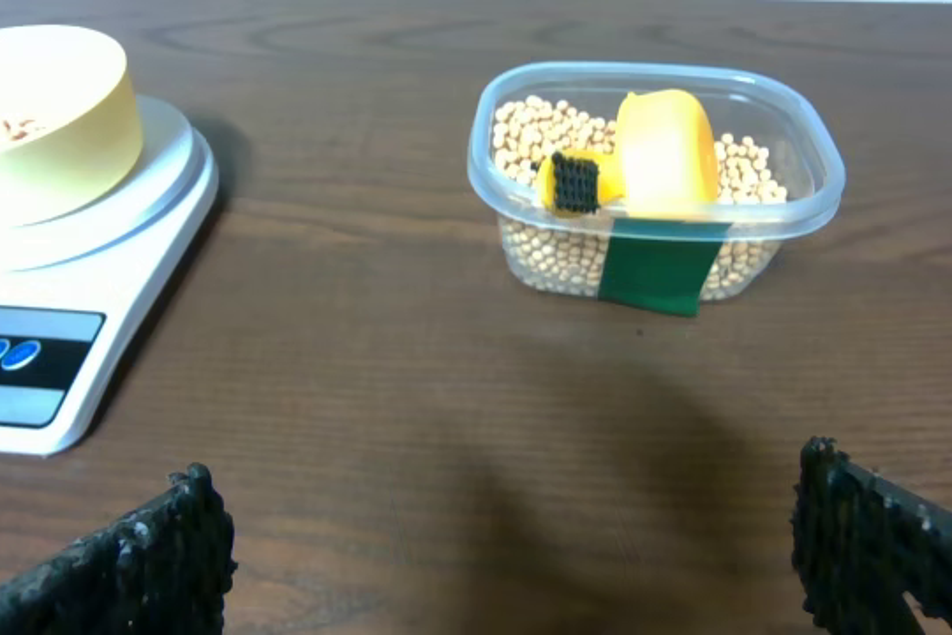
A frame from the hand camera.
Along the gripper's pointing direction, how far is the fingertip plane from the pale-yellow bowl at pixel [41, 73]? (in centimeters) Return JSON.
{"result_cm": 25.4}
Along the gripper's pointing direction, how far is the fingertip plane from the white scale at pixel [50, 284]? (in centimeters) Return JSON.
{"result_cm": 17.1}
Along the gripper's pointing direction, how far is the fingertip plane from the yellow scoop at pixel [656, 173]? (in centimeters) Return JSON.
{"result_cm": 16.0}
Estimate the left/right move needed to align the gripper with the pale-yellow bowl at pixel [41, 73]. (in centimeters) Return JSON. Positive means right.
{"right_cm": -24.4}
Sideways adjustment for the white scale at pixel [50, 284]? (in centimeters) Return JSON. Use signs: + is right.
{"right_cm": -20.9}
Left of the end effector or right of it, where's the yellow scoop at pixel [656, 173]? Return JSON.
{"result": "right"}
